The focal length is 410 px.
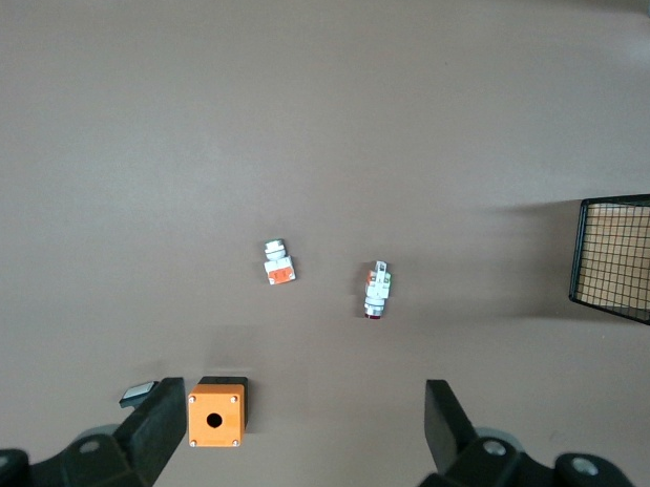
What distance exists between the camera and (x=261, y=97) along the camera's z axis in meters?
0.596

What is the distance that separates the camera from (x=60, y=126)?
59.4 centimetres

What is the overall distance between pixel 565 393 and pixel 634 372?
115mm

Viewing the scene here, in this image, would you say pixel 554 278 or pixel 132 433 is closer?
pixel 132 433

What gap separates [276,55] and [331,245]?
0.288m

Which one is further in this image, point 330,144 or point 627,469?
point 627,469

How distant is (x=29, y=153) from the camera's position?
1.953 ft

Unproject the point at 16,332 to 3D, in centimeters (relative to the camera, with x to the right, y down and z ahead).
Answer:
(-46.4, 13.4, 61.1)

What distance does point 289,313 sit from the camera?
617 mm

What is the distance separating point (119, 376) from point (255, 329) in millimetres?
222

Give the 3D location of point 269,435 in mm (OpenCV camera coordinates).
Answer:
(-87, 299, 629)

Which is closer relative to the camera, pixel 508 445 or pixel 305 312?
pixel 508 445

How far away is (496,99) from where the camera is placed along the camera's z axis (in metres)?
0.601

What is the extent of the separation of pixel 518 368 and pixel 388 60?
0.511 m

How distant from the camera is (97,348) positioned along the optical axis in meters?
0.616

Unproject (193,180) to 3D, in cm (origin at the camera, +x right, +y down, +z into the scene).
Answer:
(-19.3, -9.3, 60.2)

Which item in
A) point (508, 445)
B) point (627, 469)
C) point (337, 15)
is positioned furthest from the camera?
point (627, 469)

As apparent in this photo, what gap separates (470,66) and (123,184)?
540 mm

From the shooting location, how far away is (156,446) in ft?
0.418

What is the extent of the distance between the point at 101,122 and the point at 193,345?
0.356 metres

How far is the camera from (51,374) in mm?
617

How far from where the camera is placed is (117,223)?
23.78 inches

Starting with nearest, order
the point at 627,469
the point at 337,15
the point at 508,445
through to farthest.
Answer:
the point at 508,445 → the point at 337,15 → the point at 627,469
